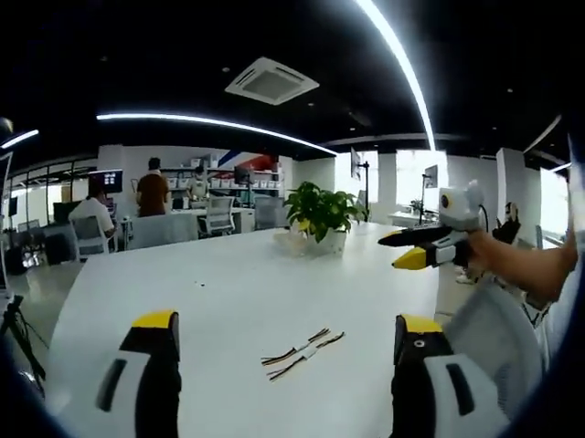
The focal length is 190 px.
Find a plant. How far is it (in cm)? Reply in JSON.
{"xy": [320, 210], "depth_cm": 84.4}
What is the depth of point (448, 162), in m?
3.610
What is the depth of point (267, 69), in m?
1.855
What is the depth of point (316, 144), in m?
5.678
